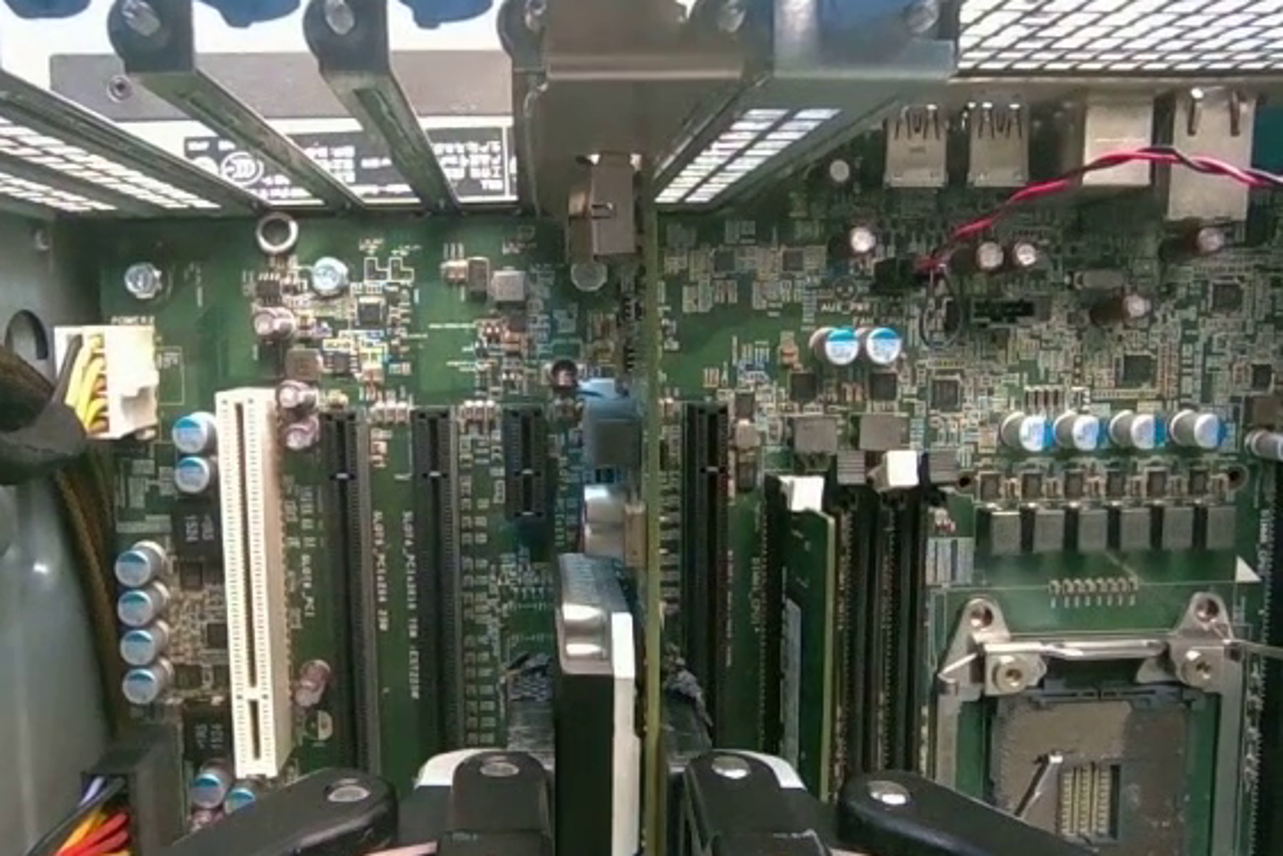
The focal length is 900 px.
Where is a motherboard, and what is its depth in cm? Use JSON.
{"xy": [967, 499], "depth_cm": 21.1}
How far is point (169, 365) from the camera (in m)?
0.202
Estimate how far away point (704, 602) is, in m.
0.208
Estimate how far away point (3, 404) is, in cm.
15.6
